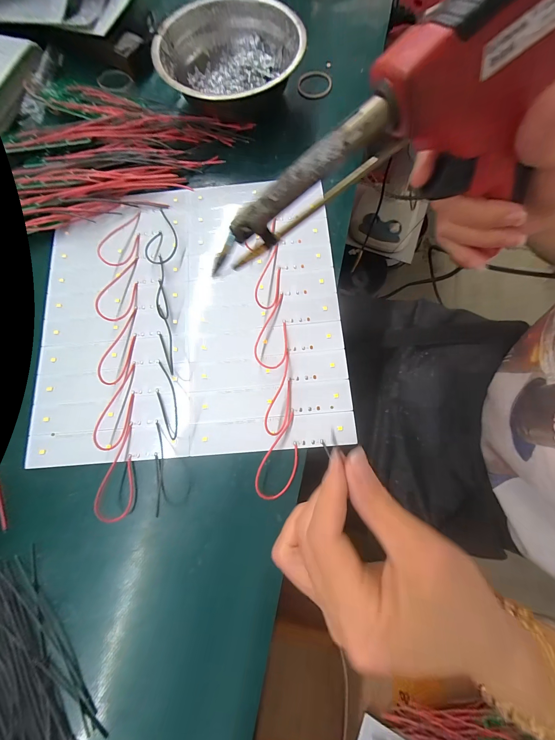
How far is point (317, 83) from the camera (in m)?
0.268
